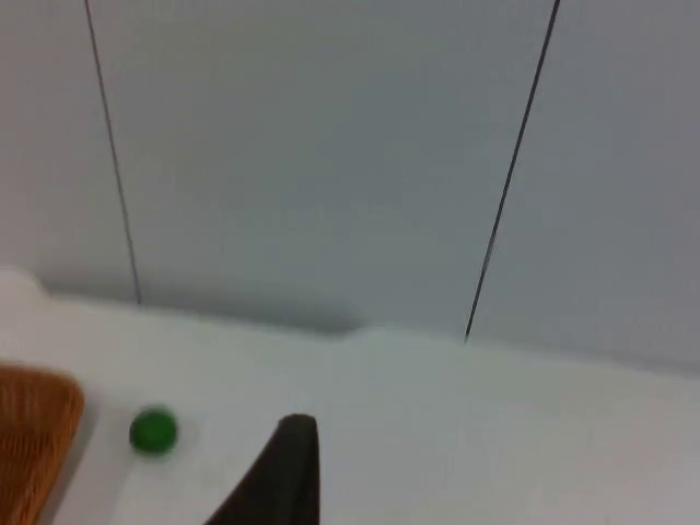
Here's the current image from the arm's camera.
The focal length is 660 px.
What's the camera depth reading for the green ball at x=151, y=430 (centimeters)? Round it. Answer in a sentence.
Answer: The green ball at x=151, y=430 has a depth from the camera of 62 cm.
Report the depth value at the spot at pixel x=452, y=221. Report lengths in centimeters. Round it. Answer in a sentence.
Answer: The z-distance from the camera to the spot at pixel x=452, y=221 is 69 cm.
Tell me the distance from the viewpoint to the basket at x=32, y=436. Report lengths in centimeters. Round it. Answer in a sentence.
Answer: From where the picture was taken, the basket at x=32, y=436 is about 64 cm away.
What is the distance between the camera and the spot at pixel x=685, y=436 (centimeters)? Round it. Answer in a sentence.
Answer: The spot at pixel x=685, y=436 appears at a camera distance of 71 cm.
